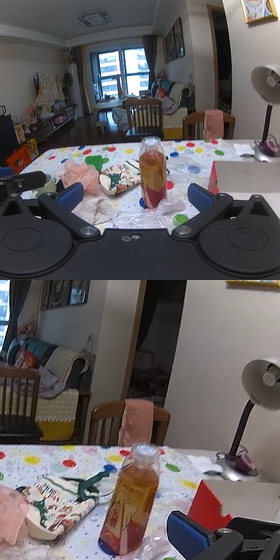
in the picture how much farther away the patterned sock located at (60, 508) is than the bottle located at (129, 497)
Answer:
Something like 3.5 in.
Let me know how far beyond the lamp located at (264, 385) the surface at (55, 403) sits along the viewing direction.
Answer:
52.3 in, approximately.
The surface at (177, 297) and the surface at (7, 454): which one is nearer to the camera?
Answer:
That's the surface at (7, 454).
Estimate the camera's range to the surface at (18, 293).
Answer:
I'd say 157.3 in.
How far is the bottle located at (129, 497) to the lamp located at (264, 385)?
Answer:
About 18.8 in, straight-line.
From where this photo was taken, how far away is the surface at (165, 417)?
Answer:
54.1 in, roughly.
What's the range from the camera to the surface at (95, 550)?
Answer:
The depth is 15.9 in.
